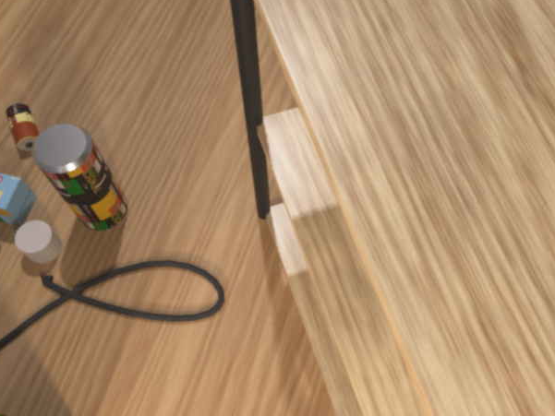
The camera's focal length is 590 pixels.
Can you measure point [503, 353] to the battery located at [22, 125]? Tell me briefly.
Straight-line distance, point [503, 353] to the battery located at [22, 125]: 60.2 centimetres.
Can you measure the can located at [79, 175] to point [241, 243]? Tell me briefly.
Straight-line distance, the can located at [79, 175] to point [241, 243]: 18.1 centimetres.
Can you measure point [25, 155] to point [91, 280]? Tell me briefly.
Straight-line distance, point [25, 155] to point [91, 280]: 18.2 centimetres.
Can you measure point [100, 306] to point [13, 331]? Tell me briefly.
Straight-line distance, point [100, 306] to point [13, 331]: 8.5 centimetres.
How far off is point [100, 306] from whoever took this picture? Answer in a sentence.
The range from the camera to point [100, 306] is 60.8 centimetres.
